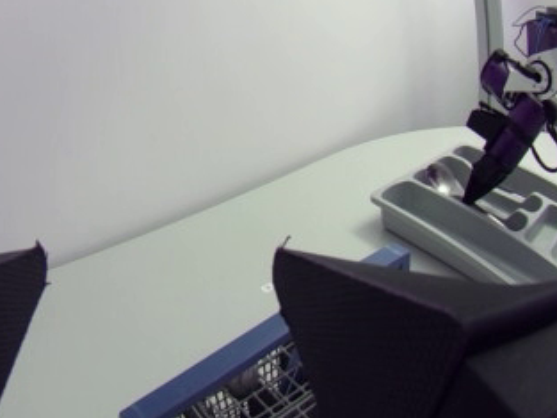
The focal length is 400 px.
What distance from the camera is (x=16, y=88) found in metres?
0.499

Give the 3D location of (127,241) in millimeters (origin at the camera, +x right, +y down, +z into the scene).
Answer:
(-270, 62, 692)

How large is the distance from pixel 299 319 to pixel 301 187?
711 mm

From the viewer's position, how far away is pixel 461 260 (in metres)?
0.511

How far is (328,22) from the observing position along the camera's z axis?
0.818m

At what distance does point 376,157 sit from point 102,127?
0.578 meters

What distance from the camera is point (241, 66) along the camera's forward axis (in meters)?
0.727

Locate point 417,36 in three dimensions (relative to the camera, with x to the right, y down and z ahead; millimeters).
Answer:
(418, -453, 1019)

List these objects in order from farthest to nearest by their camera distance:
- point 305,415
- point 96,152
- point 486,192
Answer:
point 96,152 → point 486,192 → point 305,415

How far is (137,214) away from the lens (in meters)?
0.707

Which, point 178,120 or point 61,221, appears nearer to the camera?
point 61,221

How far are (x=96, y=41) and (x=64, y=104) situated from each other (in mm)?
115

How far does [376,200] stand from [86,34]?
1.725 feet

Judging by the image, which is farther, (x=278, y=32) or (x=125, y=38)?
(x=278, y=32)

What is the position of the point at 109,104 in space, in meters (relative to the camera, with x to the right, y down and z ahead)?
(-0.274, -0.172, 0.602)

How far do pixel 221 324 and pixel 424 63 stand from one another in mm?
935

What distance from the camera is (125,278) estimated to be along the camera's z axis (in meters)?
0.600

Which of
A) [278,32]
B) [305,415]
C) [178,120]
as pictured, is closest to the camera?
[305,415]

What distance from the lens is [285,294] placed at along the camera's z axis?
0.330ft

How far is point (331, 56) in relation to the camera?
2.800 ft

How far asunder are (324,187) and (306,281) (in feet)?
2.323

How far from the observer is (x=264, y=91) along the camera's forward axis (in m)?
0.777

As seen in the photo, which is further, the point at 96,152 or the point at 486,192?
the point at 96,152
